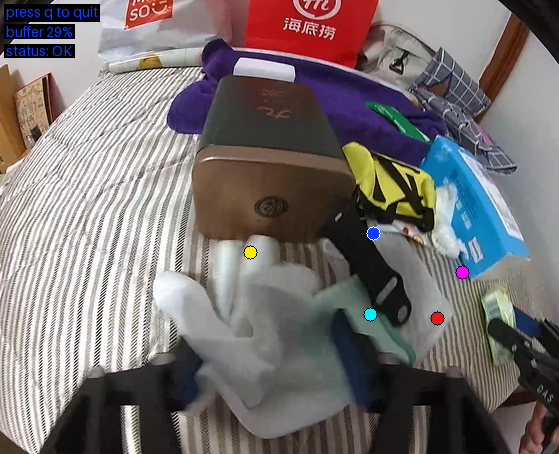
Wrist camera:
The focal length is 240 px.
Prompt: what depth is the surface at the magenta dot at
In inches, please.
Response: Approximately 7.0 in.

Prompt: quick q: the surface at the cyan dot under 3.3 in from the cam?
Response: nope

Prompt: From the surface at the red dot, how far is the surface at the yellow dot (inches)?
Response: Approximately 6.0 in.

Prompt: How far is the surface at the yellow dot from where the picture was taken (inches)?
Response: Depth: 5.4 in.

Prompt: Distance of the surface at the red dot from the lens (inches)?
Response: Around 5.7 in.

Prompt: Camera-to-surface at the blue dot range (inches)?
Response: Its depth is about 6.9 in.

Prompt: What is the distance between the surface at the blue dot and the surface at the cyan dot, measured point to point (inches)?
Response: Looks like 2.7 in.

